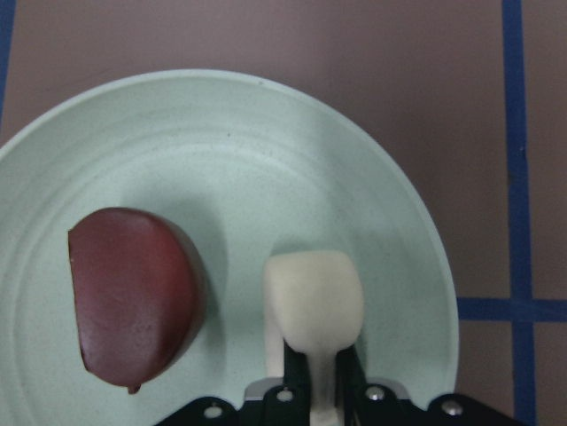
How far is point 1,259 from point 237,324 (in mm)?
99

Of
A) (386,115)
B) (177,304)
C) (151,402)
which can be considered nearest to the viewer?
(177,304)

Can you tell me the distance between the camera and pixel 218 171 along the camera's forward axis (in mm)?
179

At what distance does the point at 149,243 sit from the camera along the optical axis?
5.47 inches

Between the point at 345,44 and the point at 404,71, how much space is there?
0.100 feet

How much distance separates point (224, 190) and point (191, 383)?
82 mm

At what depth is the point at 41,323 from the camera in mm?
170

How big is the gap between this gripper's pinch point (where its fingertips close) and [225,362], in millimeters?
39

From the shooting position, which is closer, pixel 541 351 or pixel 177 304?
pixel 177 304

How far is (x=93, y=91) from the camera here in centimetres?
15.8

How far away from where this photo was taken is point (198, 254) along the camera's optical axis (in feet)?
0.542

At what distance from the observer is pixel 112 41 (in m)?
0.189

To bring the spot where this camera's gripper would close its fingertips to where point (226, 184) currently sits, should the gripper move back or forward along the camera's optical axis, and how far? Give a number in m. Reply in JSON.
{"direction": "forward", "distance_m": 0.019}

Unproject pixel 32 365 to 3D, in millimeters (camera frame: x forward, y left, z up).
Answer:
(167, 104, -63)

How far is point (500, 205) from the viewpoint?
18.6 centimetres

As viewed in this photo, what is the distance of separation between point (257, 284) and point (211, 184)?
0.048 metres

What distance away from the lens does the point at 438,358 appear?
156mm

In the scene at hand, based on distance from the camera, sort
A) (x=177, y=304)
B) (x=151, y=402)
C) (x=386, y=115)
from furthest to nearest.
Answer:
(x=386, y=115), (x=151, y=402), (x=177, y=304)

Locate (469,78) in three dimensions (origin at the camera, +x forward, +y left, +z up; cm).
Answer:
(19.2, -8.6, 6.3)

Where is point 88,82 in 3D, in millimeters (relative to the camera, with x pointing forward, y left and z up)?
(186, 91, 59)

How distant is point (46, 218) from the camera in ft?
0.561

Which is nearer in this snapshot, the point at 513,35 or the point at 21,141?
the point at 21,141

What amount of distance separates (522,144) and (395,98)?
0.062 m

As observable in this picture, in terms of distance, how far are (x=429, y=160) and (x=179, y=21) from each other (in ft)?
0.434

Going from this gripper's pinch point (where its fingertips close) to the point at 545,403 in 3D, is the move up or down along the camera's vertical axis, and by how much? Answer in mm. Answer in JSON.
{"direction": "down", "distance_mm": 24}

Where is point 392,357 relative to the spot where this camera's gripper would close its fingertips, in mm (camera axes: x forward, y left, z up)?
(6, -31, 0)

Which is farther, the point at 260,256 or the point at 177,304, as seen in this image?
the point at 260,256
